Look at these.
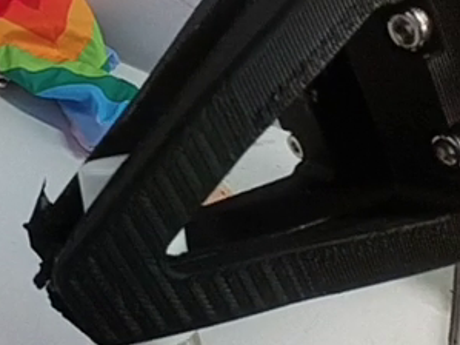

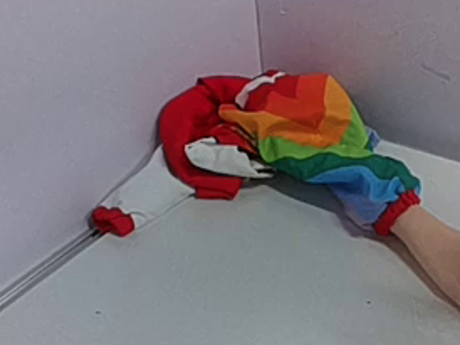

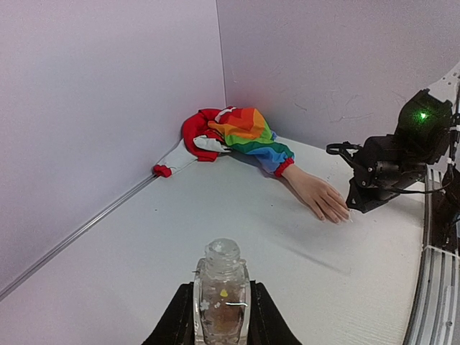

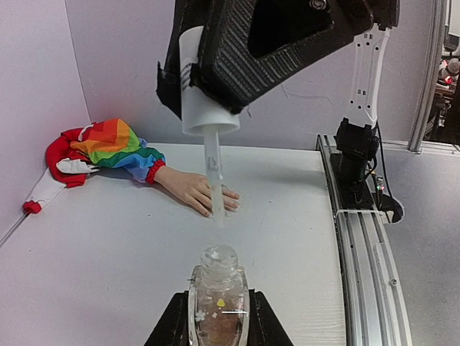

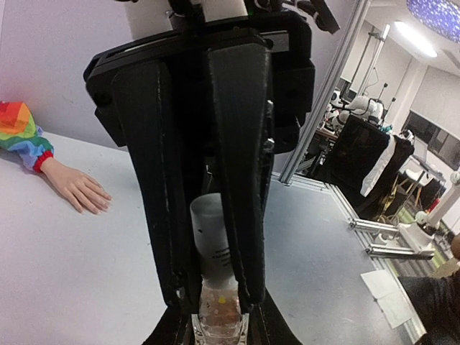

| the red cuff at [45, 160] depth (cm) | 47.2 |
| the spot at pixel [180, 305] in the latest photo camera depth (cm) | 6.3 |
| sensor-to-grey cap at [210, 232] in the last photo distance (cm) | 7.7 |
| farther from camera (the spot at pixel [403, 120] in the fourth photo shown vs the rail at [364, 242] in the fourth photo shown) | spot at pixel [403, 120] in the fourth photo shown |
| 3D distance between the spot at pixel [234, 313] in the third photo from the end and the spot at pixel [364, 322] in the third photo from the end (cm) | 39.5 |
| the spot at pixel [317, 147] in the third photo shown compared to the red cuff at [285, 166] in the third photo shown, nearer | red cuff at [285, 166] in the third photo shown |
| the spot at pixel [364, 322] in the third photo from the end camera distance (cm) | 30.7 |
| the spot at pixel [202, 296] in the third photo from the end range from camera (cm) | 7.9 |
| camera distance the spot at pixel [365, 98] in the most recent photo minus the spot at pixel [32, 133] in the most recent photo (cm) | 133.0 |
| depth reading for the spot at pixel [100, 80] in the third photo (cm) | 50.3 |
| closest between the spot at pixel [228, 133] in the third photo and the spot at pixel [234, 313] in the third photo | spot at pixel [234, 313] in the third photo |
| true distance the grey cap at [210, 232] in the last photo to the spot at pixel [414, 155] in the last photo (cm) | 245.9 |
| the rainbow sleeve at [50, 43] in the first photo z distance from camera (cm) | 60.0 |
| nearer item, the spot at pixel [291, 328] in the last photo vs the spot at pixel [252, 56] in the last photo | spot at pixel [252, 56] in the last photo |
